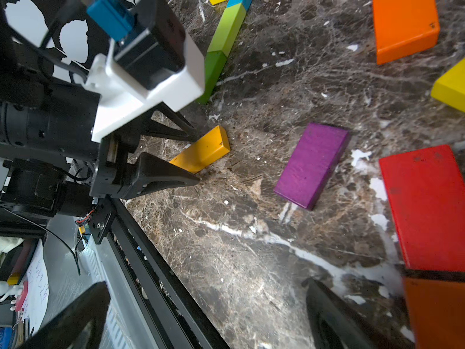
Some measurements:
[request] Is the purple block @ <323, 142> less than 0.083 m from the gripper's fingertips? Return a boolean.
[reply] false
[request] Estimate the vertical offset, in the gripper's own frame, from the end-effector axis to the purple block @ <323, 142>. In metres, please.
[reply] The gripper should go 0.046 m up.
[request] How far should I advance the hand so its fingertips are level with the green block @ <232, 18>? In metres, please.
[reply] 0.250 m from the fingertips.
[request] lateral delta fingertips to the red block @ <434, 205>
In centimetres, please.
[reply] 12.0 cm right, approximately.
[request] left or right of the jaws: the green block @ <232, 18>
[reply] My answer: right.
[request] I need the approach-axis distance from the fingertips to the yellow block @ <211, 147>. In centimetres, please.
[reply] That'd be 14.8 cm.
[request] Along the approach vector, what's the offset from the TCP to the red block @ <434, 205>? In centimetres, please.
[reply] That'd be 2.4 cm.
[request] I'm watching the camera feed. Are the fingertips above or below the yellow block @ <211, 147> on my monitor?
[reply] In the image, the fingertips are below the yellow block @ <211, 147>.
